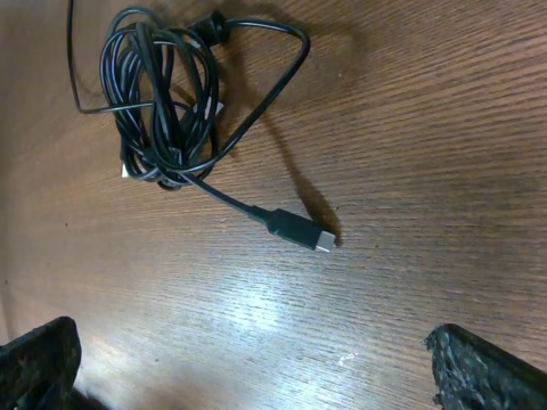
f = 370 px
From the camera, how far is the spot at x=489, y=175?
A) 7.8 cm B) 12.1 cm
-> B
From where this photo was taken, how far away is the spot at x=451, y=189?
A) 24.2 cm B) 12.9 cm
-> B
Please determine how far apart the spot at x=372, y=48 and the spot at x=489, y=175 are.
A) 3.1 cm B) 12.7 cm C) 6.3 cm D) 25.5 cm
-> C
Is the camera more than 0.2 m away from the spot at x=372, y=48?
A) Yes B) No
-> B
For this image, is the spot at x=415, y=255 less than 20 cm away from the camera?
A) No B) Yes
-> B
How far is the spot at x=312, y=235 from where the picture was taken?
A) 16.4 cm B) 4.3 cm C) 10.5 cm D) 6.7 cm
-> A
